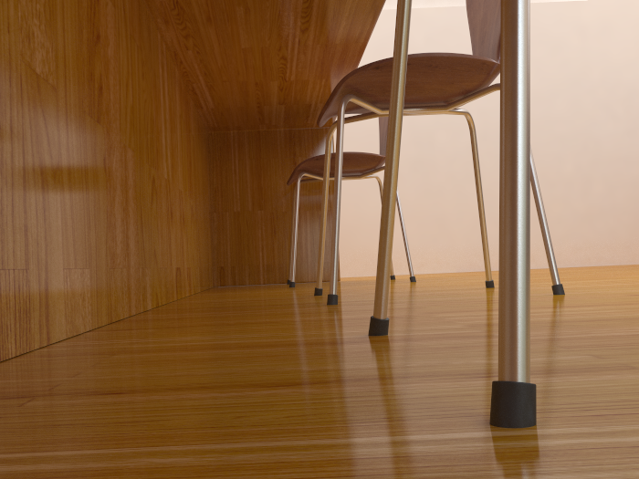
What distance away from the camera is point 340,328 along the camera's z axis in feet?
2.65

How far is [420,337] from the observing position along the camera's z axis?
69 centimetres

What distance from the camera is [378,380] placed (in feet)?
1.47

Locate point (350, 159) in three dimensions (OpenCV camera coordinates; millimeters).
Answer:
(94, -241, 2449)

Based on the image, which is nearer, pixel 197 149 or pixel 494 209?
pixel 197 149

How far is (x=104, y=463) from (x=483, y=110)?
3.61 meters

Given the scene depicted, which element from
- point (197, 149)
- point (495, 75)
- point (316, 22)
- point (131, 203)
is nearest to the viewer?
point (131, 203)

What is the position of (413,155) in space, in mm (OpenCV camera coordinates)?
(426, -380, 3704)

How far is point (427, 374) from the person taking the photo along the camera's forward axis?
0.46 meters

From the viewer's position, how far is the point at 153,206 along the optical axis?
1.47 meters

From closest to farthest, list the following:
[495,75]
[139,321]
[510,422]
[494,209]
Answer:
[510,422] < [139,321] < [495,75] < [494,209]

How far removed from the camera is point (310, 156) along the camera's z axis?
2.91 metres

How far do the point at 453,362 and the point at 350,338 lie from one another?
0.64 feet

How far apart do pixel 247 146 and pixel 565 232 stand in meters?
1.63

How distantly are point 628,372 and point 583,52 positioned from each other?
3597 millimetres

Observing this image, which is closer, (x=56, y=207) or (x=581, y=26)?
(x=56, y=207)

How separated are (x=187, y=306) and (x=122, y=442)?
3.81 feet

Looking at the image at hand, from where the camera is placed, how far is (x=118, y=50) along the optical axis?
46.6 inches

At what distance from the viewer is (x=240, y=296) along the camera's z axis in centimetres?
186

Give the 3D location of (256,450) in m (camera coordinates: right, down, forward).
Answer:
(-0.02, 0.08, 0.29)

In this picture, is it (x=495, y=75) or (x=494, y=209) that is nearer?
(x=495, y=75)

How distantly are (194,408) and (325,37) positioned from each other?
1491 mm

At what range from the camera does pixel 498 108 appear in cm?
373
